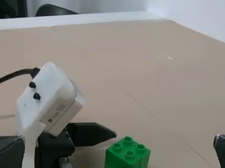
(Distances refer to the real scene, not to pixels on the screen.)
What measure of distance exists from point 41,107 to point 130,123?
0.188 metres

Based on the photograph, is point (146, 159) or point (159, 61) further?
point (159, 61)

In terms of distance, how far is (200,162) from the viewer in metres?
0.302

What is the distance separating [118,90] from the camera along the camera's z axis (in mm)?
437

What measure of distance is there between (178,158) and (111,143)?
7.6cm

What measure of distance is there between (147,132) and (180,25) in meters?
0.560

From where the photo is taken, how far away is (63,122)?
200 millimetres

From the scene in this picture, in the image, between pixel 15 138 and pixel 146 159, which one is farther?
pixel 146 159

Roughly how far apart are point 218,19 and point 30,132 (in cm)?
65.8

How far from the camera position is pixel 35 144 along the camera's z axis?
0.203 m

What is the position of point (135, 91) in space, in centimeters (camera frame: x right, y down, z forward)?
(3.5, 1.3, 44.0)

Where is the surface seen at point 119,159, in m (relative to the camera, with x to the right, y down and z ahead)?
(0.007, 0.066, 0.240)

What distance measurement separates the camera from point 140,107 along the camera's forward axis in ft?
1.301

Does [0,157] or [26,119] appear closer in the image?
[0,157]

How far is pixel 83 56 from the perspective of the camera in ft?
1.824

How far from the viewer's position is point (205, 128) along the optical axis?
1.193ft

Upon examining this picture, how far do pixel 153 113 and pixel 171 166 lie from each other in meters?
0.104

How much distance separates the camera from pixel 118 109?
389 mm

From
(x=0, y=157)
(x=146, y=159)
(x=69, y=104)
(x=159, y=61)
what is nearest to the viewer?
(x=0, y=157)

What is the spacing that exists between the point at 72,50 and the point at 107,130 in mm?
319

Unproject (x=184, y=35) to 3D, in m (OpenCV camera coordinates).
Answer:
(0.185, -0.123, 0.753)

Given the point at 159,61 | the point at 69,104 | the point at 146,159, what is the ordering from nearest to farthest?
1. the point at 69,104
2. the point at 146,159
3. the point at 159,61

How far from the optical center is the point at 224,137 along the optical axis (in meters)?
0.098
